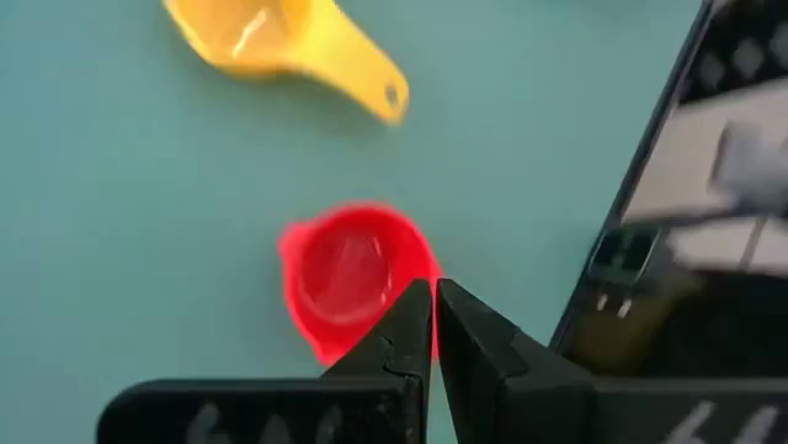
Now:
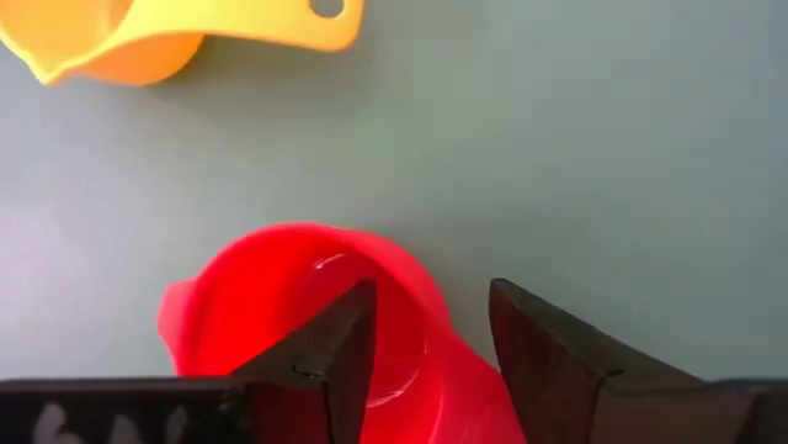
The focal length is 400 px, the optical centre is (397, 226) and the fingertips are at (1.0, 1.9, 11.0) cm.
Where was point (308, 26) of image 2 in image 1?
[384, 105]
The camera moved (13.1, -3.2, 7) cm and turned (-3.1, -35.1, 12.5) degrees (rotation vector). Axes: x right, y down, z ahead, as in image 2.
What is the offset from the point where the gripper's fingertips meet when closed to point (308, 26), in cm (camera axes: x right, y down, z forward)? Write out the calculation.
Same point in image 1: (384, 105)
Lens distortion: small
Corrected for the turn = (384, 105) rotated by (3.1, 35.1, -12.5) degrees = (622, 34)
Disparity in x = 622 - 308 = 314 px
Pixels from centre = 622 - 397 = 225 px
Depth = (focal length * move right - pixels from centre * move ahead) / disparity = (400 * 13.1 - 225 * 7) / 314 = (5240 - 1575) / 314 = 3665 / 314 = 11.7 cm
Right of the camera = (x - centre x) * depth / focal length = (308 - 397) * 11.7 / 400 = -2.6 cm
Down from the camera = (y - centre y) * depth / focal length = (26 - 226) * 11.7 / 400 = -5.8 cm
Offset = (right, down, depth) - fingertips = (-2.6, -5.8, 11.7) - (1.0, 1.9, 11.0) = (-3.6, -7.7, 0.7) cm
Between the fingers? no
